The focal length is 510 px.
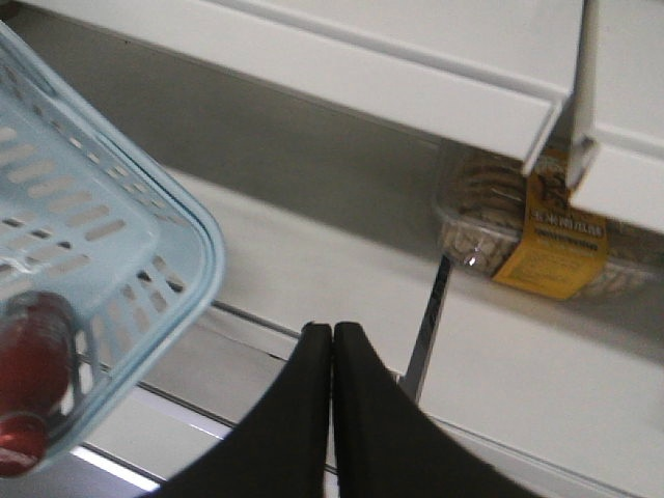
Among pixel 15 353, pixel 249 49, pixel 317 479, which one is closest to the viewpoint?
pixel 317 479

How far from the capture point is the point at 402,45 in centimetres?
23.6

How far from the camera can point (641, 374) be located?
0.475 m

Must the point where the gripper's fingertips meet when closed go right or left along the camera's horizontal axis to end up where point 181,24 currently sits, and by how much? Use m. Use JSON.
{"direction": "left", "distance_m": 0.077}

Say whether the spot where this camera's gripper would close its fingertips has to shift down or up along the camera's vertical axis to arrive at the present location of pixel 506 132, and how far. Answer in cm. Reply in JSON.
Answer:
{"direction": "up", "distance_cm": 7.4}

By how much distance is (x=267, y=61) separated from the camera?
0.838ft

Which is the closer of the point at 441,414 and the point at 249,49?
the point at 249,49

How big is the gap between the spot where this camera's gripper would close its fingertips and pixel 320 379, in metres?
0.031

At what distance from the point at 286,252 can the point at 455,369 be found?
0.200m

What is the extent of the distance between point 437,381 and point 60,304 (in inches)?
12.21

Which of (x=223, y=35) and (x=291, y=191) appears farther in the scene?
(x=291, y=191)

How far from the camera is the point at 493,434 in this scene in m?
0.422

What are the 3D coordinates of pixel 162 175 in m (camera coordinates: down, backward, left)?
(-0.034, -0.317, 0.105)

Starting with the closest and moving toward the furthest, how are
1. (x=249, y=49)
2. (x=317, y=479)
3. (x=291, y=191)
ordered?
(x=317, y=479), (x=249, y=49), (x=291, y=191)

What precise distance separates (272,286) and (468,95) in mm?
316

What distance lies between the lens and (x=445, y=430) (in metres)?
0.425

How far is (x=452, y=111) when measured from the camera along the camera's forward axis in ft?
0.775

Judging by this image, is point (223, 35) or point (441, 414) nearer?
point (223, 35)

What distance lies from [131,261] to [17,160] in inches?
4.76

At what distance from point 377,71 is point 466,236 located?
28.3 cm

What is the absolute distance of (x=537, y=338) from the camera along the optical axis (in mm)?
489

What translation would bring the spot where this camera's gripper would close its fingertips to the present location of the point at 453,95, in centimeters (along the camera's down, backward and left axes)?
(-9.1, -11.2, -5.4)

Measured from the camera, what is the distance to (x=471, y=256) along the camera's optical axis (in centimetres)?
51.0

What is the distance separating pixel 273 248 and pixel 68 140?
214 millimetres

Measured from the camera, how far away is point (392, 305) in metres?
0.500

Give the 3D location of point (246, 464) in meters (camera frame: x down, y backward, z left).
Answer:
(0.029, -0.064, 0.011)

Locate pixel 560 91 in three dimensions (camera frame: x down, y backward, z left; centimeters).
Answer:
(-6.0, -22.4, -9.8)
